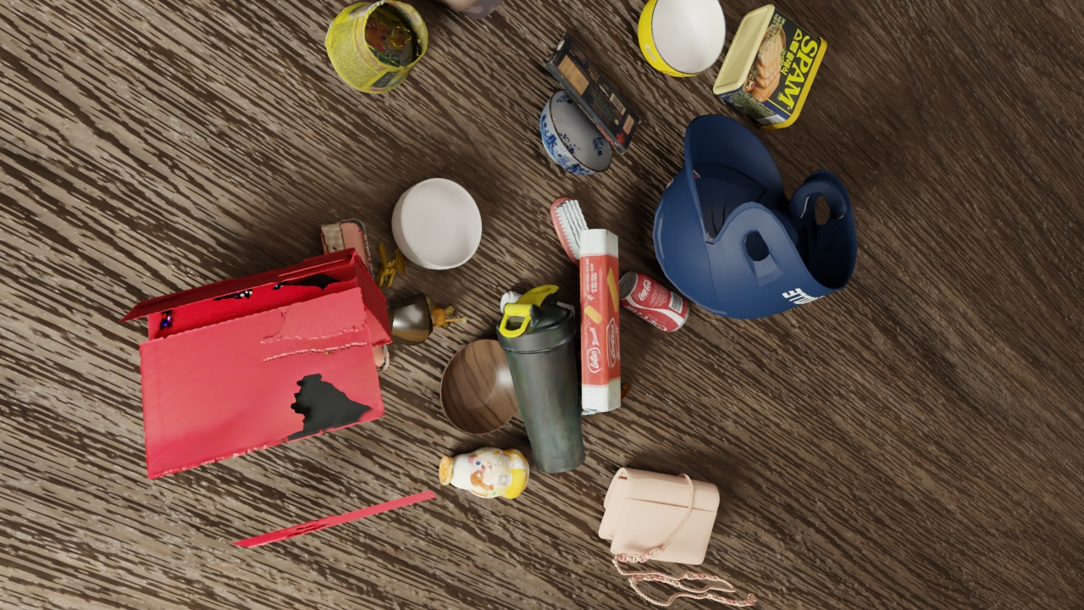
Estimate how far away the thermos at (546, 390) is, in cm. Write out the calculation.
Opposite edges: (536, 286), (547, 473)
True size across the view: about 22.9 cm
Size in pixels = sqrt((547 - 536)^2 + (473 - 286)^2) = 187 px
Focal length: about 780 px
Distance = focal length * true size / size in pixels = 780 * 22.9 / 187 = 95.5 cm
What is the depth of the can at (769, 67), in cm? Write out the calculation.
Opposite edges: (791, 20), (748, 116)
True size across the view: about 14.7 cm
Size in pixels = sqrt((791 - 748)^2 + (116 - 20)^2) = 105 px
Distance = focal length * true size / size in pixels = 780 * 14.7 / 105 = 109.2 cm
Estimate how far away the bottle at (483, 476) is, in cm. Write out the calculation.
Opposite edges: (438, 470), (529, 475)
True size across the view: about 11.4 cm
Size in pixels = sqrt((529 - 438)^2 + (475 - 470)^2) = 91 px
Distance = focal length * true size / size in pixels = 780 * 11.4 / 91 = 97.7 cm
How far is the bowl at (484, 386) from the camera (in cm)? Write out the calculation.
Opposite edges: (479, 339), (479, 433)
True size across the view: about 11.7 cm
Size in pixels = 433 - 339 = 94 px
Distance = focal length * true size / size in pixels = 780 * 11.7 / 94 = 97.1 cm
